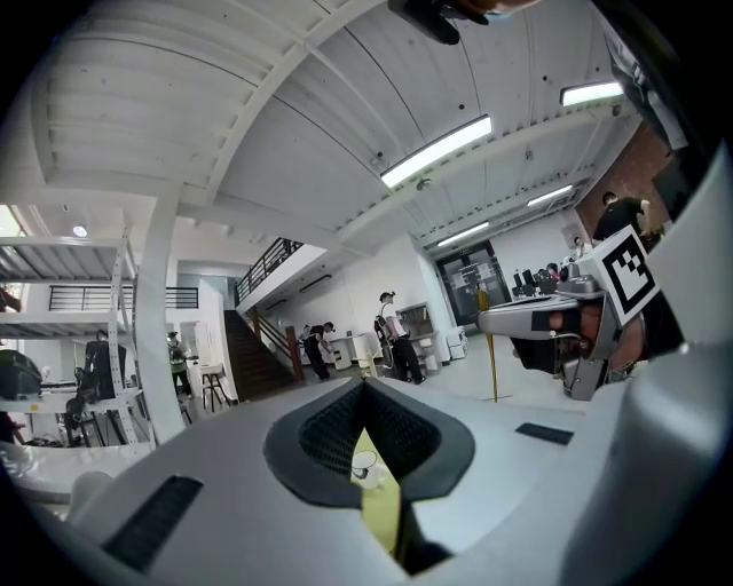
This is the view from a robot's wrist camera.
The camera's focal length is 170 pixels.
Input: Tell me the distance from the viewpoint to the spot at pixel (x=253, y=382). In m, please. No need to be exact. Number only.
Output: 3.00
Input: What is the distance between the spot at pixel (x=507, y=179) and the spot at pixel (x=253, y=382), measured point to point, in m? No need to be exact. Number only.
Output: 6.34
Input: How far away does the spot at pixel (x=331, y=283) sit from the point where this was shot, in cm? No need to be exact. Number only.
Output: 473
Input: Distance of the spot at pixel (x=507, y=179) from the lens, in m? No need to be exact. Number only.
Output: 2.21
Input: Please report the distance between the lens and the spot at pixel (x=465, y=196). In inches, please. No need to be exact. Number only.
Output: 105
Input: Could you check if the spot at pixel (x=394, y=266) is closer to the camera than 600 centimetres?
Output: Yes
